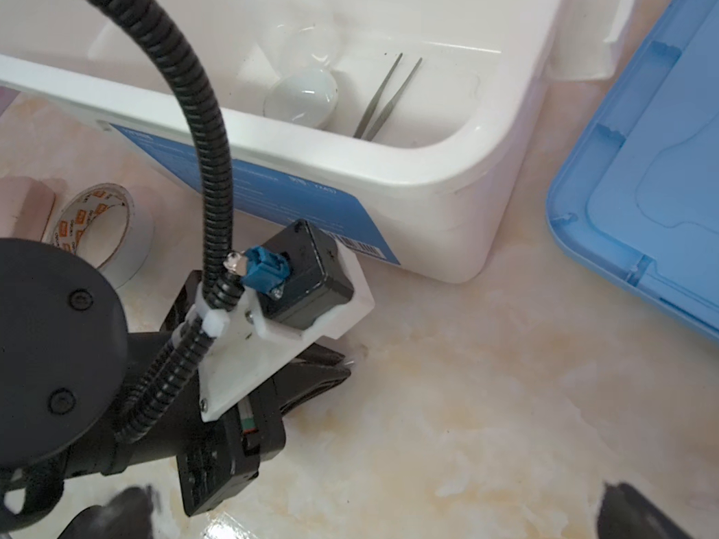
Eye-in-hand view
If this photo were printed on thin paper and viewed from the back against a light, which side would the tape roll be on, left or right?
right
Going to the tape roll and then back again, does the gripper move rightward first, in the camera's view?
no
